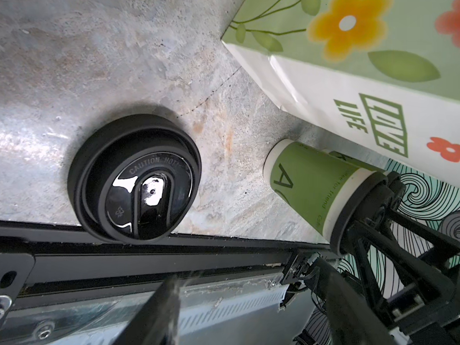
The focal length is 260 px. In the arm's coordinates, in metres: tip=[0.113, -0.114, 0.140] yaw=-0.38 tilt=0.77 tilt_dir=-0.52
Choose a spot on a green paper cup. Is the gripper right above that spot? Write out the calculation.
Green paper cup: at (320, 183)
Going straight down, the gripper lands at: (135, 155)
Error right in the picture ≈ 0.143 m
Error up in the picture ≈ -0.078 m
Picture right, in the arm's axes = (cos(yaw), sin(yaw)) = (cos(-0.38), sin(-0.38)) = (0.929, -0.371)
Picture up, in the arm's axes = (-sin(yaw), cos(yaw)) = (0.371, 0.929)
Move = error right × picture right + error up × picture up = 0.143 × (0.929, -0.371) + (-0.078) × (0.371, 0.929) = (0.104, -0.126) m
New position = tip + move = (0.113, -0.114) + (0.104, -0.126) = (0.217, -0.240) m
Length of the move = √(0.104² + (-0.126)²) = 0.163 m
Lined up (within 0.02 m)? 0.163 ≥ 0.02, so no
